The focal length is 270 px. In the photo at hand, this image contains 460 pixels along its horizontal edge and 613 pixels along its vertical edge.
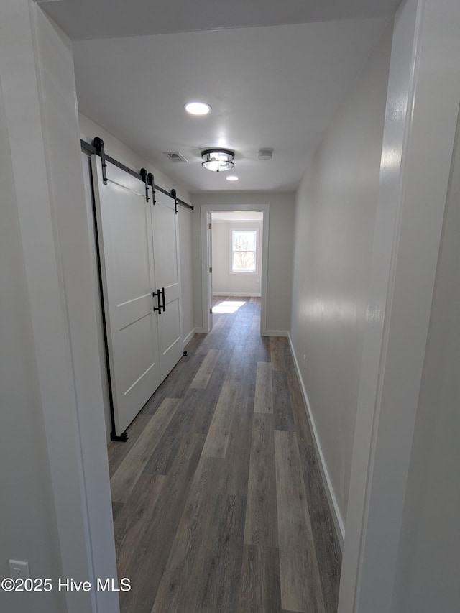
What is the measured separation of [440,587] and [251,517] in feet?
3.39

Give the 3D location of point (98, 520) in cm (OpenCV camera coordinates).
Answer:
(-45, 73, 94)

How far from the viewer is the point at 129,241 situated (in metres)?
2.32

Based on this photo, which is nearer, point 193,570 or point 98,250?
point 193,570

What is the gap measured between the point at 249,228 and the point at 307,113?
259 inches

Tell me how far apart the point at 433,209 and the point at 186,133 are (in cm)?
198

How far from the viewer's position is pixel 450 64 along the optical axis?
21.6 inches

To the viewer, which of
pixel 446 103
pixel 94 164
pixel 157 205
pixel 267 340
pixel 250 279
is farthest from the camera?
pixel 250 279

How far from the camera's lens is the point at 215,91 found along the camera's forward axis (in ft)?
4.97

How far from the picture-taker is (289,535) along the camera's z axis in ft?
4.78

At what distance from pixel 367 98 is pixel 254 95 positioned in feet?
2.09

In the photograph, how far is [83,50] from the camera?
118cm

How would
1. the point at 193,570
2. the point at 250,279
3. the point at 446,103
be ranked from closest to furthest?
the point at 446,103, the point at 193,570, the point at 250,279

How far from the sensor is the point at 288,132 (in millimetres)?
2041

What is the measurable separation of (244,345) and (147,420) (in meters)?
2.18

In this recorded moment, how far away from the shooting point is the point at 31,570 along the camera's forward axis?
95 centimetres

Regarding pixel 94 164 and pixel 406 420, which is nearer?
pixel 406 420

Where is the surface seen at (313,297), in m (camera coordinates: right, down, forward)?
(0.74, -0.08, 2.44)

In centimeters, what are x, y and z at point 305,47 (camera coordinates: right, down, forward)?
(33, -111, 117)

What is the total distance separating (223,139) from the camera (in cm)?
218

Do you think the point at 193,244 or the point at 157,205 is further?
the point at 193,244

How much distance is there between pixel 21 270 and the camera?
744 millimetres

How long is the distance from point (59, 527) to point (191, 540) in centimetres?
84
